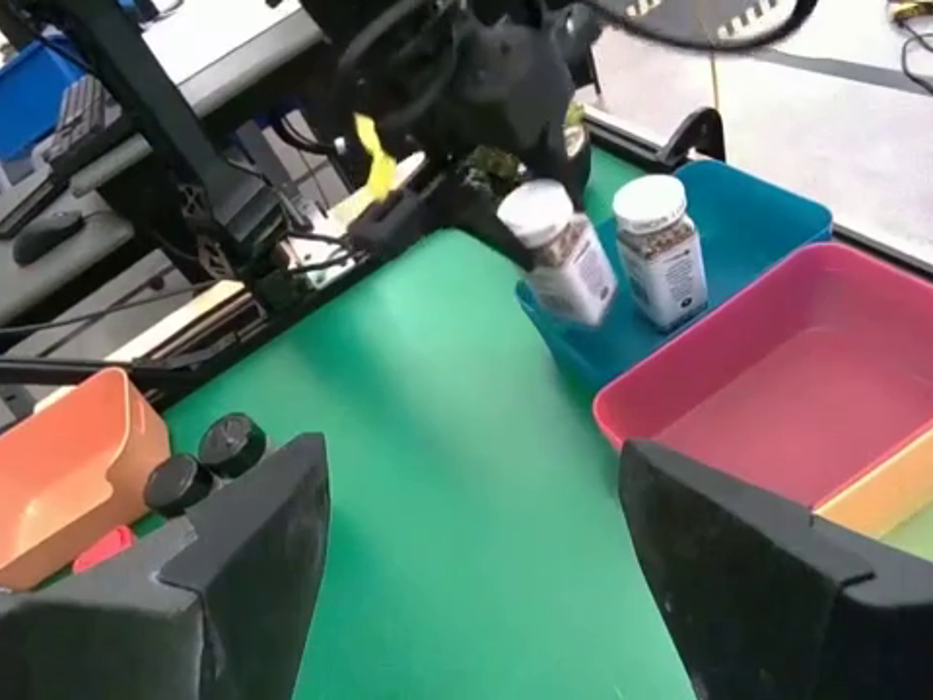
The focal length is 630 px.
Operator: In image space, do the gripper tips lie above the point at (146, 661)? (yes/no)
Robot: Yes.
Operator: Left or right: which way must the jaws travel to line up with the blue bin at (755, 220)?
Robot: I'm going with right.
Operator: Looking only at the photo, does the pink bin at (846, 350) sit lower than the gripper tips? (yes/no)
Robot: No.
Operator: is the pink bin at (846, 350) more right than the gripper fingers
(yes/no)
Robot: yes
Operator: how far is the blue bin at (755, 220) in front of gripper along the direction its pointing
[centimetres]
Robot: Approx. 37.7 centimetres.
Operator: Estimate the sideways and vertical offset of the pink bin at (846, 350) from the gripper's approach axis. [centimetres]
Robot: The gripper should go 26.2 centimetres right and 8.3 centimetres down.
